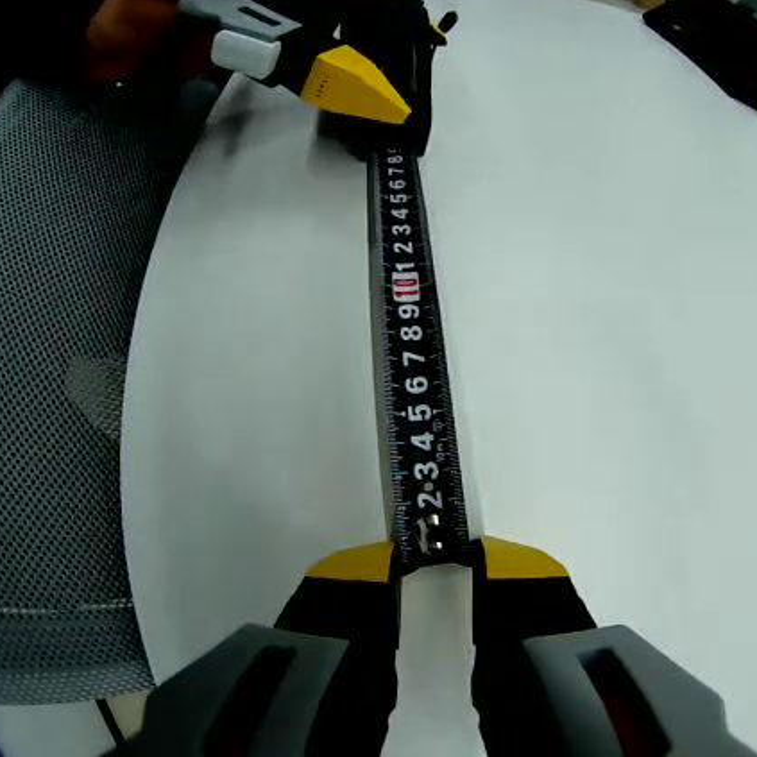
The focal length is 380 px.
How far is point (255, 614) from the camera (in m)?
0.11
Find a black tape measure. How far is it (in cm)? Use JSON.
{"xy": [416, 403], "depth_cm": 12.2}
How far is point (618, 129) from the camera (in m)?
0.21
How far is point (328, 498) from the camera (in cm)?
12.8
